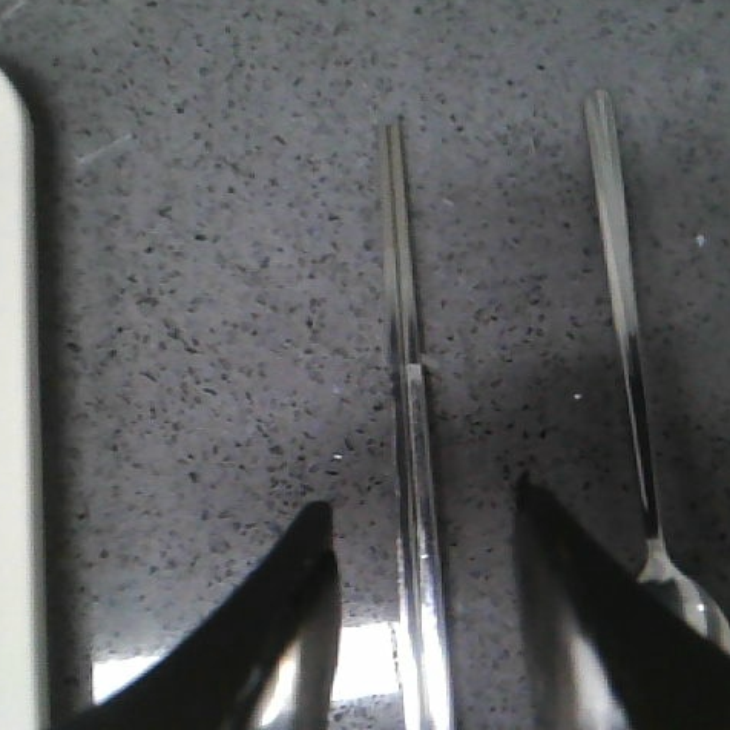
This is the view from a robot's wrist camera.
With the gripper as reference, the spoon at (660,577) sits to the right.
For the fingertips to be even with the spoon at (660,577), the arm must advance 7cm.
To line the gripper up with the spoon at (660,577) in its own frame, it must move 6cm down.
